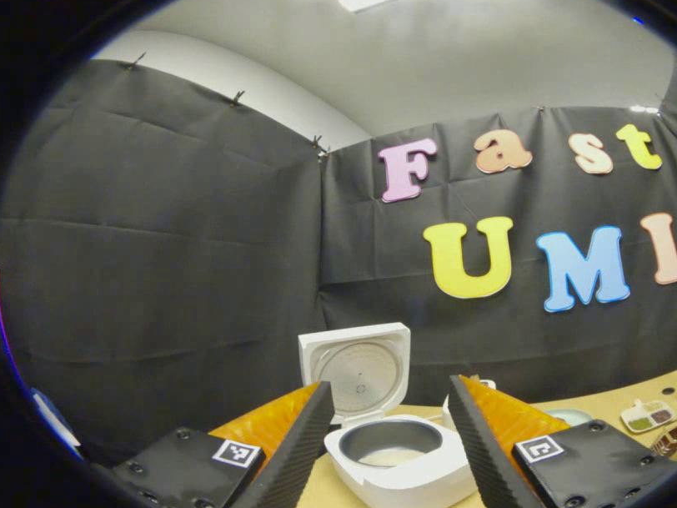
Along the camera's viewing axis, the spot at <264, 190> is 1.214 m out.
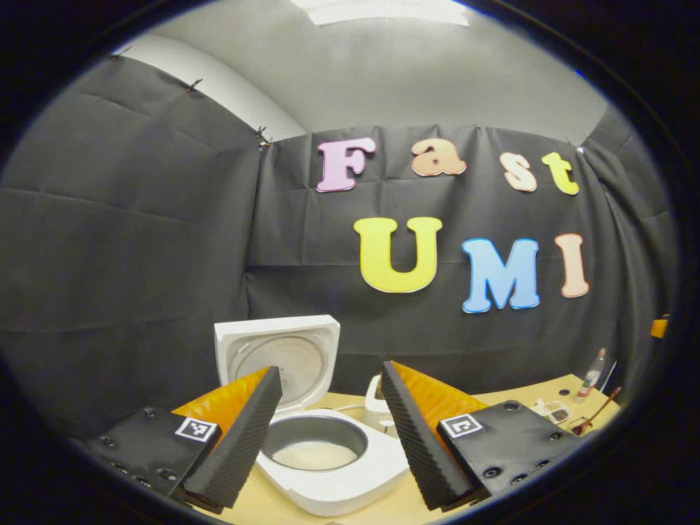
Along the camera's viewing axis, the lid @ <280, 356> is 0.415 m out.
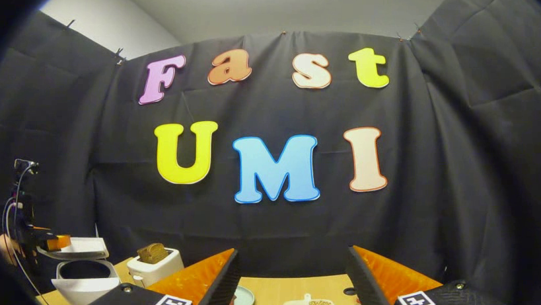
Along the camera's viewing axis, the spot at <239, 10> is 1.982 m out.
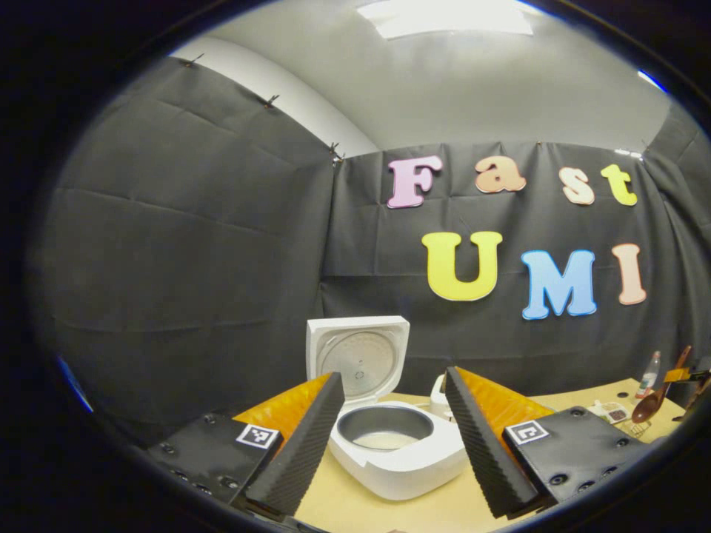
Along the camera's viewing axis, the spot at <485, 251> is 0.918 m out.
